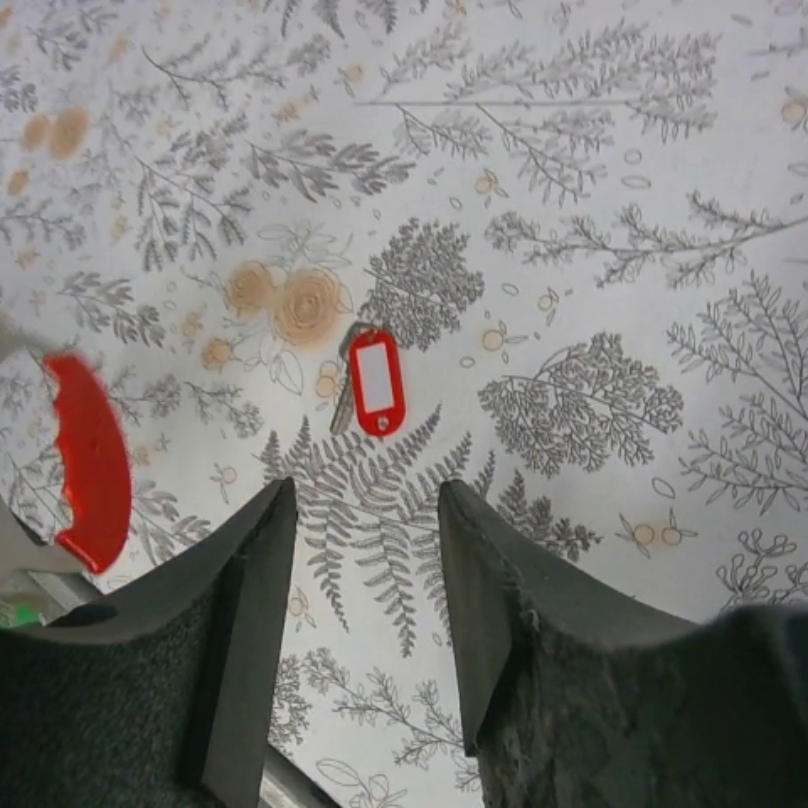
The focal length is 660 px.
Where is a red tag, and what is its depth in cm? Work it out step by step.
Location: (374, 352)
Opposite edges: (369, 330), (384, 435)
Size in the image = sqrt((384 - 369)^2 + (435 - 330)^2) = 106 px
Actual size ≈ 4.8 cm
Distance = focal length * actual size / size in the image = 660 * 4.8 / 106 = 29.9 cm
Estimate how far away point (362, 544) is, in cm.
28.2
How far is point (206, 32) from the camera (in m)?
0.403
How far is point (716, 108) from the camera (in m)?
0.249
